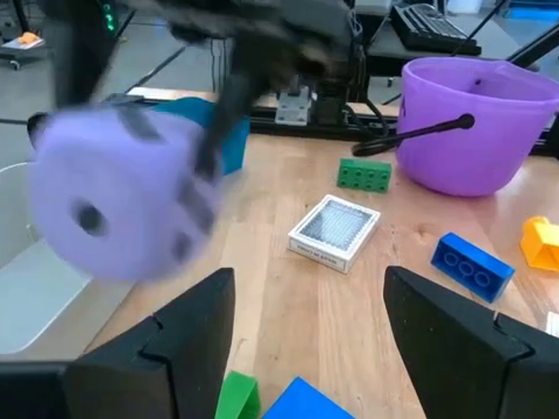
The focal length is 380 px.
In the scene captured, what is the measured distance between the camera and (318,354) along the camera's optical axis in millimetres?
283

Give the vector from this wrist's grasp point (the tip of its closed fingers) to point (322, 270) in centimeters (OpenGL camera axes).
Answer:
(3.2, -3.8, -24.9)

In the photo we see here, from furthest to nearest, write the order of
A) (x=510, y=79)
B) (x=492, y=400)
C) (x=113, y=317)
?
(x=510, y=79) > (x=113, y=317) > (x=492, y=400)

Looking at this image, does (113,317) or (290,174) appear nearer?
(113,317)

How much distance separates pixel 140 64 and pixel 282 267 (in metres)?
3.743

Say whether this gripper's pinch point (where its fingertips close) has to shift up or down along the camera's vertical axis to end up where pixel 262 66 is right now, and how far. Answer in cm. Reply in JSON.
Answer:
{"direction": "up", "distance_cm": 9.0}

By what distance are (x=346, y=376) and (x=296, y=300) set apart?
7.8 centimetres

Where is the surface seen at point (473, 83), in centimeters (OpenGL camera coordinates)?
(26.6, 17.4, -52.3)

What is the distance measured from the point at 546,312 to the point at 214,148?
0.325 metres

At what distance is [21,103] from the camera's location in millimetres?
2895

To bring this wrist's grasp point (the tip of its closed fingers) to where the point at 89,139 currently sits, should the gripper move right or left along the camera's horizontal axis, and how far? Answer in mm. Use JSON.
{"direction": "left", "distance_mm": 91}

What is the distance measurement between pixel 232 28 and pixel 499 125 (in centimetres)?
32.1

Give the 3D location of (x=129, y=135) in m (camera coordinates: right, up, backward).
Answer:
(-0.067, 0.033, -0.166)

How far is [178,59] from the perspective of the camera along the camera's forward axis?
3.719 meters

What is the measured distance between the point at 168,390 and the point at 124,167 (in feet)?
0.415

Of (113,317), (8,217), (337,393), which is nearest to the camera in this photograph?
(337,393)

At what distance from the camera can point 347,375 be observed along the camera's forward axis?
10.61 inches

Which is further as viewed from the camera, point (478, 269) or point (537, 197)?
point (537, 197)

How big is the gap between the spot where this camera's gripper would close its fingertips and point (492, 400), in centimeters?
5.6

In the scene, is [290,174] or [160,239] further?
[290,174]

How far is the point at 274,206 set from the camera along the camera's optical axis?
444 mm

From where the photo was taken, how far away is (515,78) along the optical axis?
48.3 centimetres

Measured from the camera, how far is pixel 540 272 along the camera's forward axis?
0.371 m

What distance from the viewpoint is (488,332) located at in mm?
66

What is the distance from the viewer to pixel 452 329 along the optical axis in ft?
0.236

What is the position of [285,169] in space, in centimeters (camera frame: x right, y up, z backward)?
(0.8, 5.5, -51.6)

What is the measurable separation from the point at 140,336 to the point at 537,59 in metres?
0.632
